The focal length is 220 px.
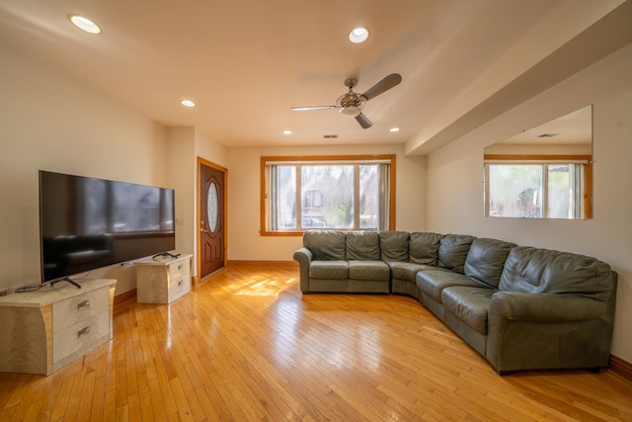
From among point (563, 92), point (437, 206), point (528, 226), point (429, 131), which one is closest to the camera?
point (563, 92)

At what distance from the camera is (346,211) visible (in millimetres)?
5004

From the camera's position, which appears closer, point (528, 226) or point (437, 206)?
point (528, 226)

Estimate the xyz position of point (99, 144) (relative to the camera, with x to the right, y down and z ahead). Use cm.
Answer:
(-267, -81, 277)

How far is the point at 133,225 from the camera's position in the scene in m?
2.71

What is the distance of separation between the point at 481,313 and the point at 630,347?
0.98 metres

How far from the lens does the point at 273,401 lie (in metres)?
1.50

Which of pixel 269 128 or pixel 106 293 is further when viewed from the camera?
pixel 269 128

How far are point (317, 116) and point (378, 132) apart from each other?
1388 millimetres

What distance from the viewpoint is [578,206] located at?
6.57 ft

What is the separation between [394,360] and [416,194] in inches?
145

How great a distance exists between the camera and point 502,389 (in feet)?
5.32

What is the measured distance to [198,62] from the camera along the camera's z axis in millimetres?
2162

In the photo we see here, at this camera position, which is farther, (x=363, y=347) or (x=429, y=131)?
(x=429, y=131)

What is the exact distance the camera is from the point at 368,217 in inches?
197

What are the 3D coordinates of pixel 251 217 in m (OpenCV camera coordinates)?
(-1.47, 0.16, 5.09)

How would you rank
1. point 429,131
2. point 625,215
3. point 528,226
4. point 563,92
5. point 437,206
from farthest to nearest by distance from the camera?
point 437,206, point 429,131, point 528,226, point 563,92, point 625,215

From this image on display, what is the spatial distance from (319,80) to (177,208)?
3111mm

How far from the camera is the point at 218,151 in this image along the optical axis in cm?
466

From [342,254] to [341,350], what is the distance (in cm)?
198

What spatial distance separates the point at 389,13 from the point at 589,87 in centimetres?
183

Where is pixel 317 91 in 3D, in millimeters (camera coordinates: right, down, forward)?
(18, -1418, 2668)

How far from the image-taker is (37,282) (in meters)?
2.15
